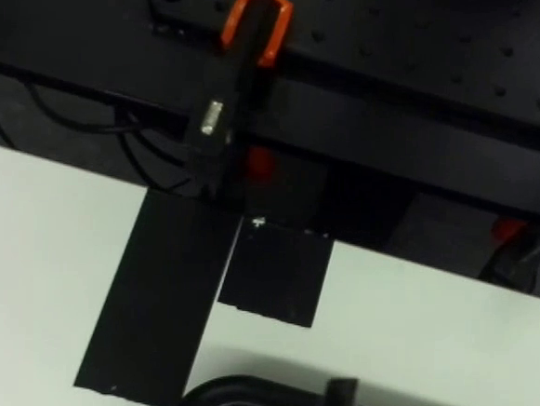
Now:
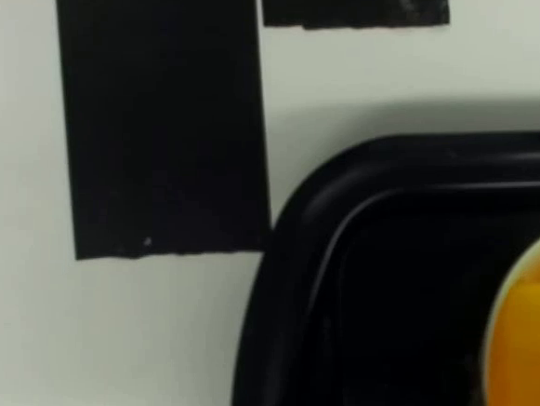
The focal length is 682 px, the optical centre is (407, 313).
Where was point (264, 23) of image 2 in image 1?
[217, 300]
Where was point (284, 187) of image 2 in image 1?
[194, 382]
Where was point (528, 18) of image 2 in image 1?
[353, 336]
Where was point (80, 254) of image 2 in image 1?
[76, 384]
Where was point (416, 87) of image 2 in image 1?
[284, 353]
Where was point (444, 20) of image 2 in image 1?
[308, 326]
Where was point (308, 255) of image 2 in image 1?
out of view
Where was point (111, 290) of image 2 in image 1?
out of view
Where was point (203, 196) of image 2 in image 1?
[152, 374]
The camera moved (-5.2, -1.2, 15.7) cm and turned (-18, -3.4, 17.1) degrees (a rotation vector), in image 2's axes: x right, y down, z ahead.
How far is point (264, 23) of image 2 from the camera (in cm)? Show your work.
Match in image 1: (217, 300)
Lens distortion: small
Without the rotation = (217, 300) rotated by (18, 3.4, -17.1) degrees = (225, 136)
Shift in y = 136 - 23 = 113 px
Pixels from centre = 136 - 313 = -177 px
Depth = (focal length * move down - pixels from centre * move ahead) / shift = (682 * (-1.2) - (-177) * 15.7) / 113 = (-818.4 - (-2778.9)) / 113 = 1960.5 / 113 = 17.3 cm
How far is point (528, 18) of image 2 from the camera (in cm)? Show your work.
Match in image 1: (353, 336)
Lens distortion: small
Without the rotation = (353, 336) rotated by (18, 3.4, -17.1) degrees = (369, 130)
Shift in x = 369 - 528 = -159 px
Pixels from centre = 369 - 407 = -38 px
Depth = (focal length * move right - pixels from centre * move ahead) / shift = (682 * (-5.2) - (-38) * 15.7) / (-159) = (-3546.4 - (-596.6)) / (-159) = -2949.8 / (-159) = 18.6 cm
